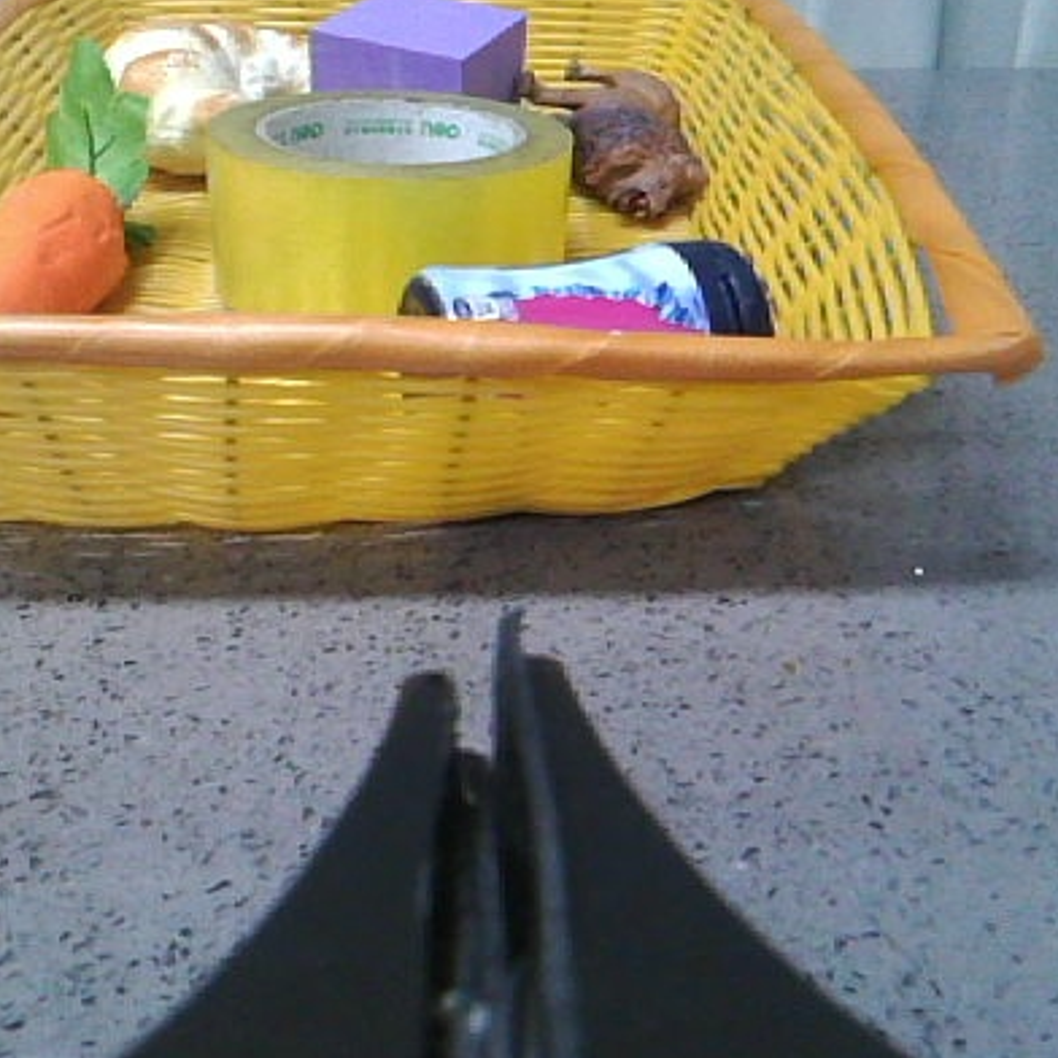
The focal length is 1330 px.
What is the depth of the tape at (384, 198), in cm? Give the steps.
True size ≈ 10.6 cm
Edges: (209, 203), (570, 203)
Size in the image = 570 − 209 = 361 px
Depth = focal length × true size ÷ size in the image = 1330 × 10.6 ÷ 361 = 39.1 cm
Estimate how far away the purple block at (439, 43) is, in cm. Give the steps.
True size ≈ 8.0 cm
Edges: (311, 36), (527, 49)
Size in the image = √((527 − 311)² + (49 − 36)²) = 216 px
Depth = focal length × true size ÷ size in the image = 1330 × 8.0 ÷ 216 = 49.3 cm
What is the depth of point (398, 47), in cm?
45.6
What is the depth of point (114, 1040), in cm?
18.7
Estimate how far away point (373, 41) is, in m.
0.459
